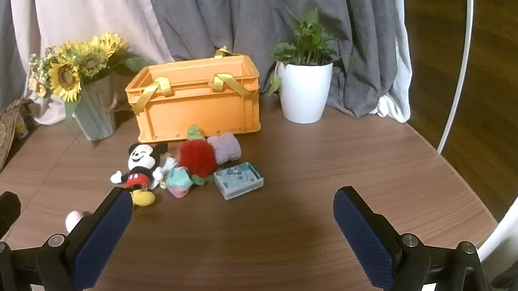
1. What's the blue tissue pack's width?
0.073 m
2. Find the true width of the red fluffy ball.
0.065 m
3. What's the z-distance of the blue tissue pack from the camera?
0.397 m
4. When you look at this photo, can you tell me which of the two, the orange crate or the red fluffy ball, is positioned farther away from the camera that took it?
the orange crate
